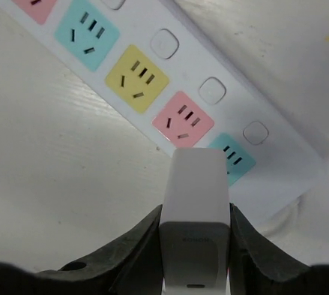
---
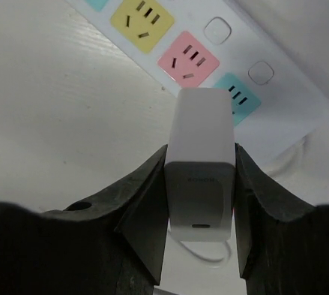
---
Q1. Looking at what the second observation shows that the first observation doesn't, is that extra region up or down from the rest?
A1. Down

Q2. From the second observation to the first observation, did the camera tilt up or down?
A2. Up

